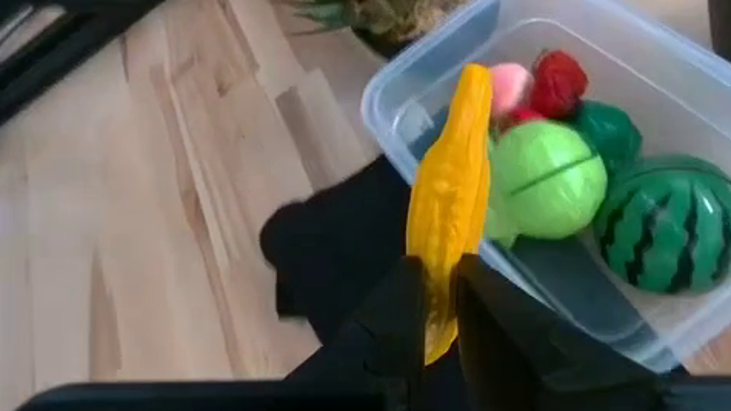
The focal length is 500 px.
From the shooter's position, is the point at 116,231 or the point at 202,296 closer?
the point at 202,296

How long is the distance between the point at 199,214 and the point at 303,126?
105mm

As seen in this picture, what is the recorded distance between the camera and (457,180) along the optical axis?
0.347 feet

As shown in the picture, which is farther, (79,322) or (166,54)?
(166,54)

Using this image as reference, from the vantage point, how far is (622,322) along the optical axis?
0.233m

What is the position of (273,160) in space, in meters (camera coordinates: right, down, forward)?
(-0.069, -0.034, 0.380)

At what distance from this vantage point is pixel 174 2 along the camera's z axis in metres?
0.524

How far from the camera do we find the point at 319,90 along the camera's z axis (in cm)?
38.8

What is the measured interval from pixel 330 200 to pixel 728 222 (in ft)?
0.674

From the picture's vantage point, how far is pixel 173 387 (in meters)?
0.037

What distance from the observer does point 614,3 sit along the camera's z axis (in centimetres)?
21.7

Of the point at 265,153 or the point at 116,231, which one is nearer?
the point at 265,153

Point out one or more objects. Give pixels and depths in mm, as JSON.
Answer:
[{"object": "light green ball", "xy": [547, 179], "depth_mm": 198}, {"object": "striped watermelon", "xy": [674, 230], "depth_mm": 188}]

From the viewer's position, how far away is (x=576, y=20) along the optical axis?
9.49 inches

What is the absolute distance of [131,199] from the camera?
17.02 inches

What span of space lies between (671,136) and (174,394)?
0.246 m

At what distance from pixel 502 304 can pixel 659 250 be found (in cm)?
14.7

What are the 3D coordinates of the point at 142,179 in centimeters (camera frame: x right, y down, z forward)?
(-18.9, -2.3, 43.6)
